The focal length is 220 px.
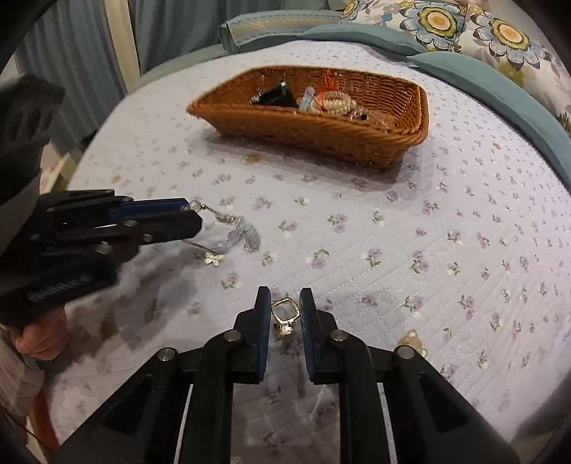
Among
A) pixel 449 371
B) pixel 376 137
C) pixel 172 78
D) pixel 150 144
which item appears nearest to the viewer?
pixel 449 371

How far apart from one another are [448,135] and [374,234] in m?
0.277

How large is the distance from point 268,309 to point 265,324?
0.012m

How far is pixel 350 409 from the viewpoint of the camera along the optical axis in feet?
0.147

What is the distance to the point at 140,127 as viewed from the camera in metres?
0.353

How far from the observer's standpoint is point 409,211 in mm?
168

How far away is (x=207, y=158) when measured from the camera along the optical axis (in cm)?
24.8

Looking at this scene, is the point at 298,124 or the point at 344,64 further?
the point at 344,64

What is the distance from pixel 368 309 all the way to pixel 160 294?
15.2cm

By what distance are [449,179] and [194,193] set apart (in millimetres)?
279

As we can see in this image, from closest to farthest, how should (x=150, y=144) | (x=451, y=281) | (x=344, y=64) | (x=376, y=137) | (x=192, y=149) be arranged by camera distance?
(x=451, y=281), (x=376, y=137), (x=192, y=149), (x=150, y=144), (x=344, y=64)

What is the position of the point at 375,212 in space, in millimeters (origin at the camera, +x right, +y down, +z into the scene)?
(77, -22, 172)

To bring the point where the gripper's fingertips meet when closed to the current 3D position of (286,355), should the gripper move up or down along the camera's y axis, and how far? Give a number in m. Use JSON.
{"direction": "down", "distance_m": 0.034}

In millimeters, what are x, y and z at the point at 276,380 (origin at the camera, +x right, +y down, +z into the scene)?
(-4, 83, 109)

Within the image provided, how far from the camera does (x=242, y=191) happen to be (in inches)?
8.09

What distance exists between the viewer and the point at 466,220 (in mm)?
153

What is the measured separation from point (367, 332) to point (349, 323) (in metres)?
0.013

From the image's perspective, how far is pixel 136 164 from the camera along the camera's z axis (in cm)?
26.4

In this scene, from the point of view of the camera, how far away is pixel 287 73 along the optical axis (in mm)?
292

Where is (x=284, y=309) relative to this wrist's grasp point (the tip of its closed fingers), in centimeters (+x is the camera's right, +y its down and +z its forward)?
(0.0, 0.9, 0.7)

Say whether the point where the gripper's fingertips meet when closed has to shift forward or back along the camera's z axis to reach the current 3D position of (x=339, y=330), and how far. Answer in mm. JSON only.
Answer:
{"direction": "back", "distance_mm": 48}

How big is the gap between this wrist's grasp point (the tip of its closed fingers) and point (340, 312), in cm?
3.7

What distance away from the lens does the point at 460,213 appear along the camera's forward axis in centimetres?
15.8

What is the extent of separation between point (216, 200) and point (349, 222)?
0.408 feet

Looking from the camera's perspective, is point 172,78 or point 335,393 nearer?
point 335,393

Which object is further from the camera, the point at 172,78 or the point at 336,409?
the point at 172,78

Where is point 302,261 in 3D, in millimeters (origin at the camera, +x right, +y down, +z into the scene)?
(14, 17, 155)
